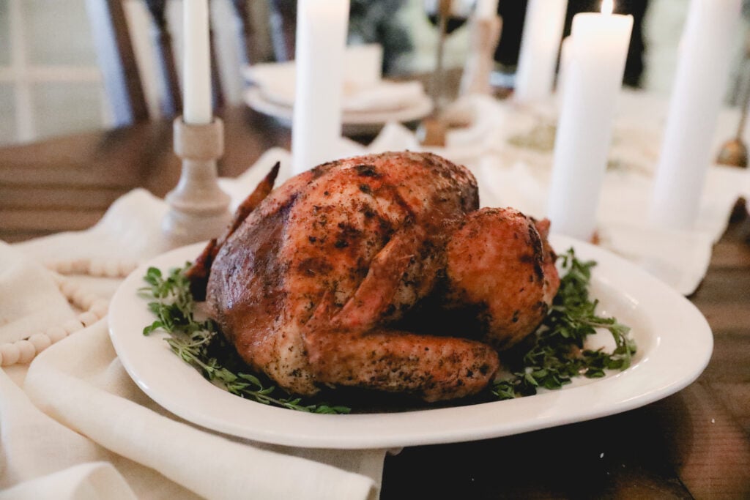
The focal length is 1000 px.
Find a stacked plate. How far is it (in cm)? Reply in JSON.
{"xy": [355, 97], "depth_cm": 151.9}
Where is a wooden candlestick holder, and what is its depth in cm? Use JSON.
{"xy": [197, 185], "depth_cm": 100.2}
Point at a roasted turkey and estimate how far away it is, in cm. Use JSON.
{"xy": [377, 275], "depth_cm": 70.9}
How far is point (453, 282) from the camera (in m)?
0.768
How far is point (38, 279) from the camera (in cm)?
85.9
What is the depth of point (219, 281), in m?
0.783
